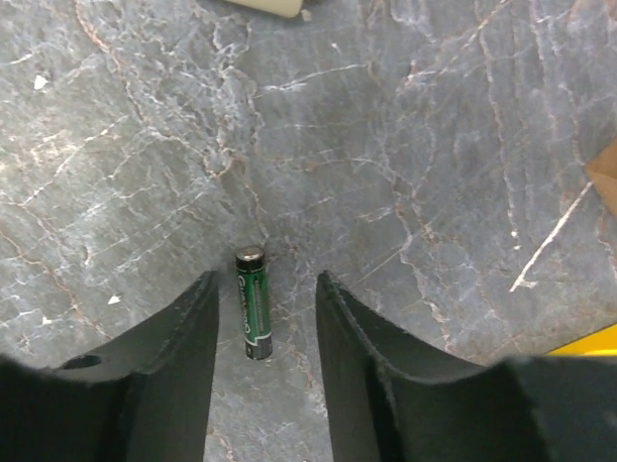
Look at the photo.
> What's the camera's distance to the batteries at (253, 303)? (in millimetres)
roughly 152 mm
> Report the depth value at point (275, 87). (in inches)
roughly 5.1 in
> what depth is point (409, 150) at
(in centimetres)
roughly 14.9 cm
